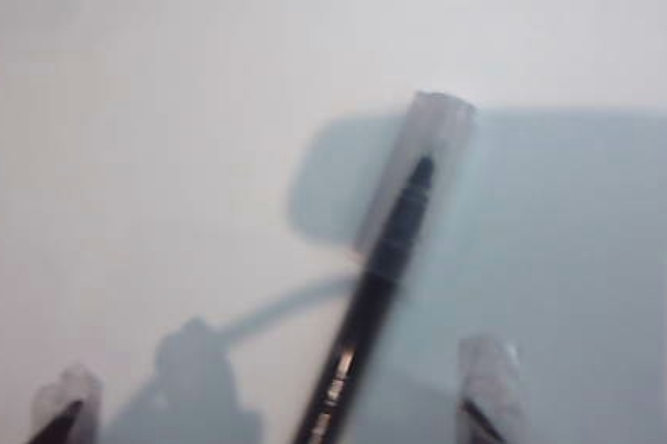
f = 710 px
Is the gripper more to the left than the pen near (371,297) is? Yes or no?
Yes
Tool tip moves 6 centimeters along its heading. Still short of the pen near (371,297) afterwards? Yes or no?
No
